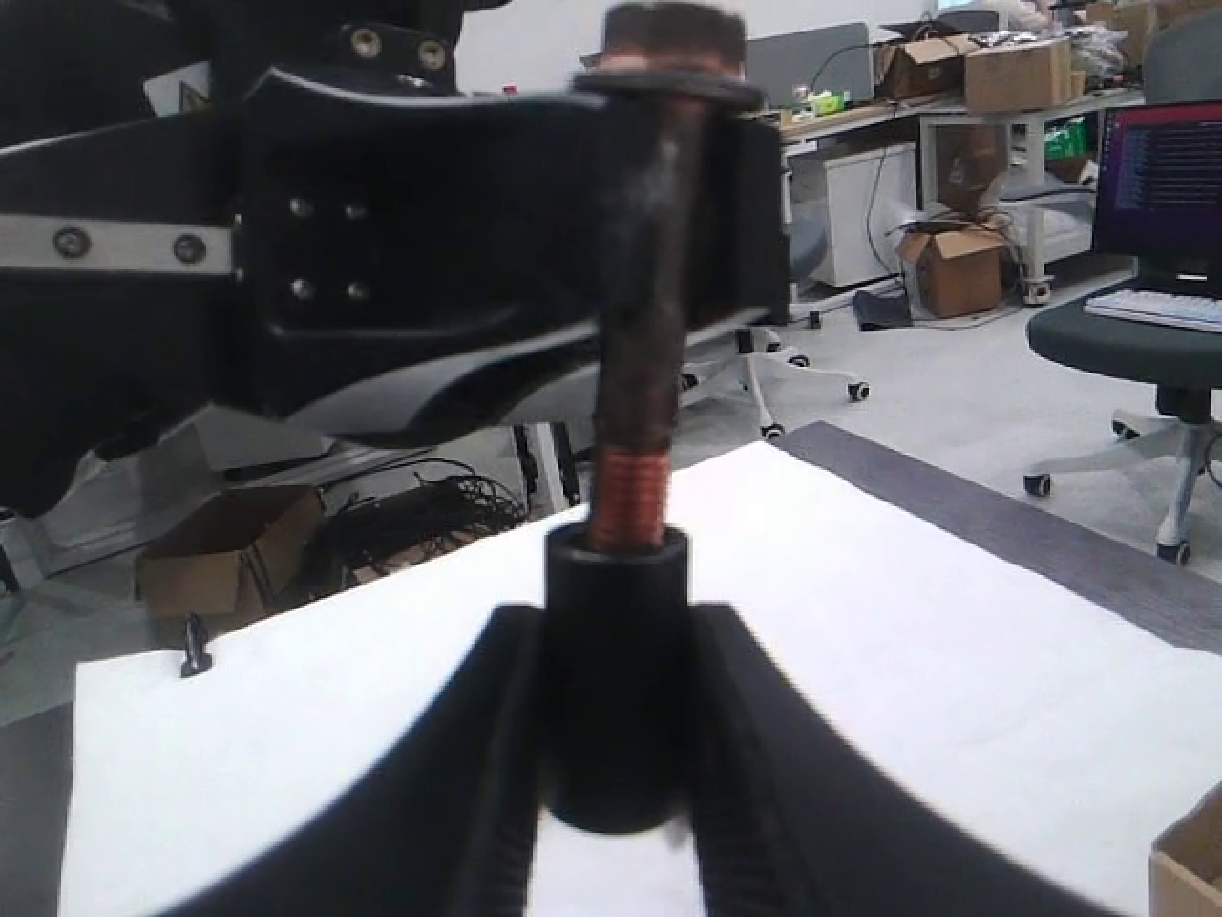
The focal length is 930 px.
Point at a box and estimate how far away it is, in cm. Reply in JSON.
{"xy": [1012, 77], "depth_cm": 321.9}
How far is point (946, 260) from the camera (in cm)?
338.3
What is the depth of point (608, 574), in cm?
10.4
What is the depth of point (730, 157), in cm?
10.0
